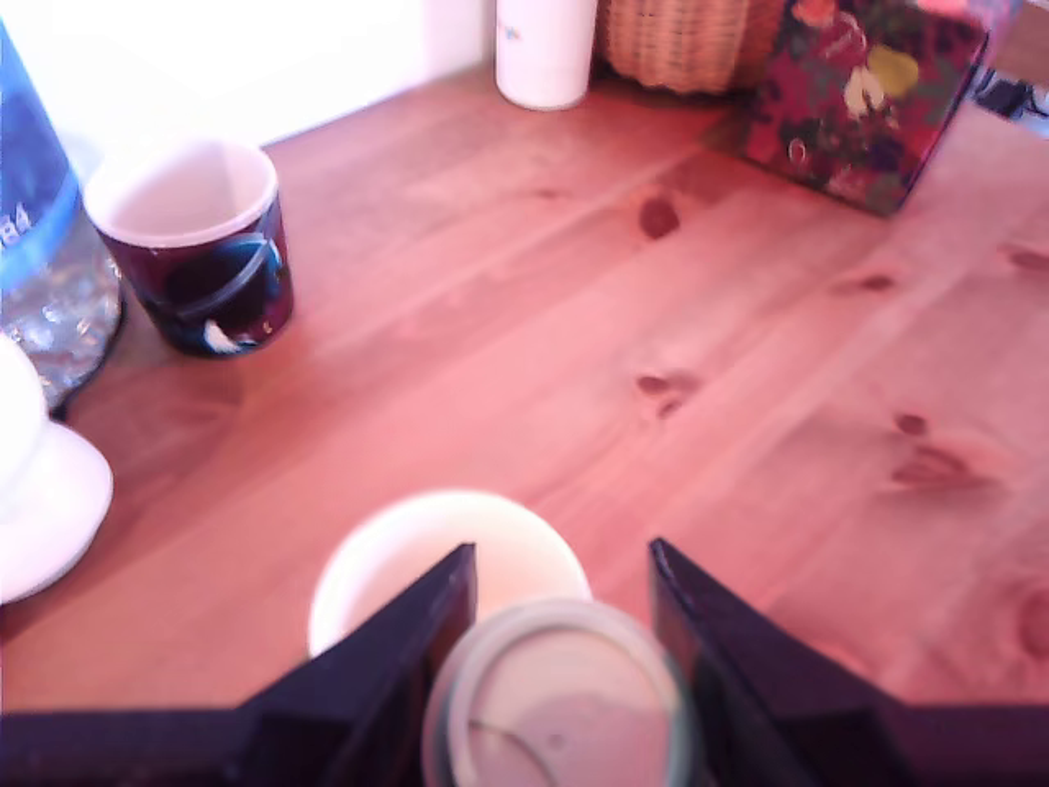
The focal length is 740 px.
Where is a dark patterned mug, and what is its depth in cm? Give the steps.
Position in the image: (184, 212)
Edge pixels: (174, 142), (204, 355)
Apparent size = √((204 − 174)² + (355 − 142)²) = 215 px
True size ≈ 10.1 cm
Distance = focal length × true size ÷ apparent size = 740 × 10.1 ÷ 215 = 34.8 cm
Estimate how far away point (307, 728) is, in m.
0.063
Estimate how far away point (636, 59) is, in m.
0.547
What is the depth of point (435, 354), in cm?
38.6
